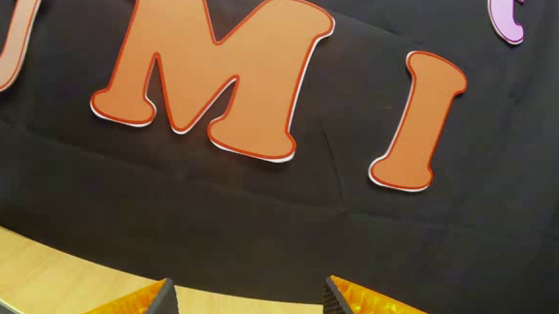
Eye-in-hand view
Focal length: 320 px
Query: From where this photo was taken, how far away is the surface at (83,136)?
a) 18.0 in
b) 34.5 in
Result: a
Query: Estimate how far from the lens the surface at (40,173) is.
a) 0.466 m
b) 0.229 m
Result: a
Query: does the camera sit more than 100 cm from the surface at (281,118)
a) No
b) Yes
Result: a
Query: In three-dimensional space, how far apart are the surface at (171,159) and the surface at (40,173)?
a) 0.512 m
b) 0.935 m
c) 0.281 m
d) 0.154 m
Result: c
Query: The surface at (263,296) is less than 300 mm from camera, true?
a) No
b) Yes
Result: a
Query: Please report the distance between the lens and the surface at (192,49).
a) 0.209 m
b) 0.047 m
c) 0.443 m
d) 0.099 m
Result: c
